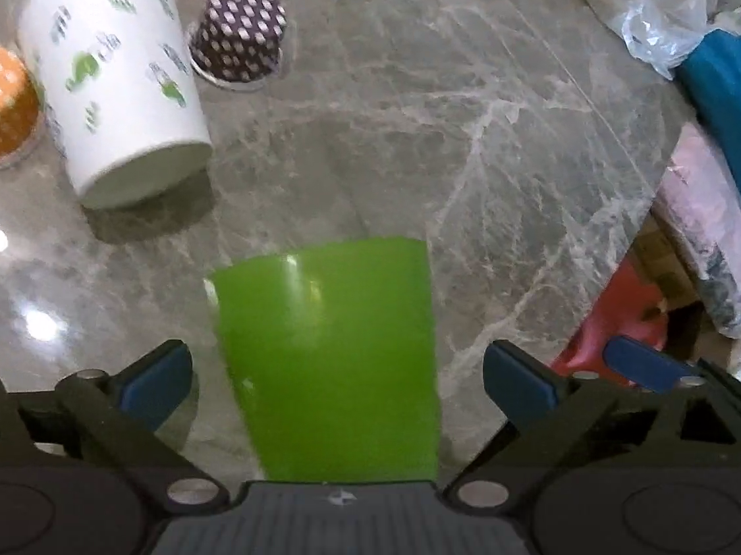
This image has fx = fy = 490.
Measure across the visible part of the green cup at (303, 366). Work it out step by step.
Actual size ≈ 5.8 cm
Endpoints: (228, 372), (435, 356)
Apparent size = √((435 − 228)² + (372 − 356)²) = 208 px
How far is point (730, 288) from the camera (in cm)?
51.5
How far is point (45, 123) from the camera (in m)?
0.180
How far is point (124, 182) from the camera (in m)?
0.156
